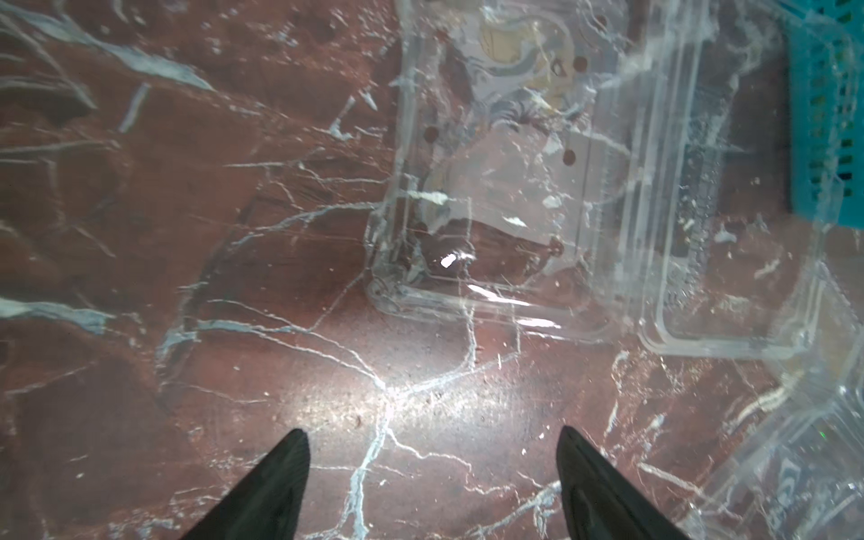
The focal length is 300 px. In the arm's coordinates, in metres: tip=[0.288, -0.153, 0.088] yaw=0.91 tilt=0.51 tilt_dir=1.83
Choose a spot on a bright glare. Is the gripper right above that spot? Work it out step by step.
Bright glare: pixel (388, 401)
Spot straight below the gripper: (388, 359)
Gap right in the image ≈ 0.000 m
Gap up in the image ≈ -0.023 m
Image right, in the arm's axes = (cos(yaw), sin(yaw)) = (cos(0.91), sin(0.91)) = (0.614, 0.790)
Image up, in the arm's axes = (-sin(yaw), cos(yaw)) = (-0.790, 0.614)
Move = gap right · image right + gap up · image up = 0.000 · (0.614, 0.790) + (-0.023) · (-0.790, 0.614) = (0.018, -0.014) m
Goal = tip + move = (0.288, -0.153) + (0.018, -0.014) = (0.306, -0.167) m
Length of the move = √(0.018² + (-0.014)²) = 0.023 m
Lined up (within 0.02 m)? 0.023 ≥ 0.02, so no
